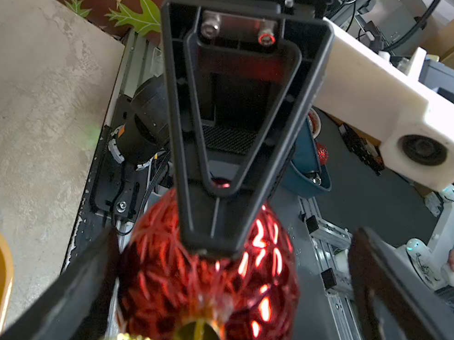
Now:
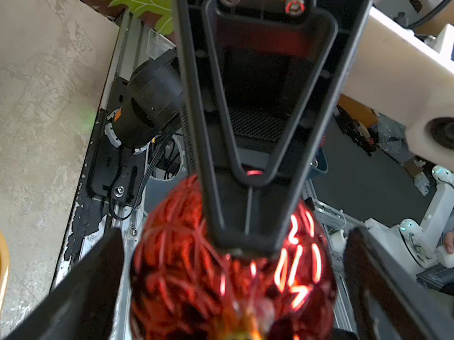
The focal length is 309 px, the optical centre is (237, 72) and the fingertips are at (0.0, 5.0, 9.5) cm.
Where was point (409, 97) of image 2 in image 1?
[382, 116]
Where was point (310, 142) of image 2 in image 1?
[272, 158]
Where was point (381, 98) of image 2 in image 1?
[358, 116]
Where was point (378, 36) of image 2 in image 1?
[352, 60]
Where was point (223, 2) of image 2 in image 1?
[204, 35]
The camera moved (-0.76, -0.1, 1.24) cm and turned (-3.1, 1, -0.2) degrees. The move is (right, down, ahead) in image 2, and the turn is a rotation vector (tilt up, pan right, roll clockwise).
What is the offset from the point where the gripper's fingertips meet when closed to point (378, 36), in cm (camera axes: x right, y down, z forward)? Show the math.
Match in image 1: (352, 60)
Lens distortion: small
With the camera's turn undone = (352, 60) rotated by (3.1, -1, 0.2) degrees = (346, 44)
Shift in x = 346 - 378 = -32 px
Pixels from centre = 346 - 237 = 109 px
Depth = (focal length * move right - pixels from centre * move ahead) / shift = (309 * (-0.76) - 109 * 1.24) / (-32) = (-234.84 - 135.16) / (-32) = -370 / (-32) = 11.6 cm
Right of the camera ~ 5.3 cm
Down from the camera ~ -1.2 cm
Offset = (right, down, depth) - fingertips = (5.3, -1.2, 11.6) - (0.0, 5.0, 9.5) = (5.3, -6.2, 2.1) cm
Between the fingers? no
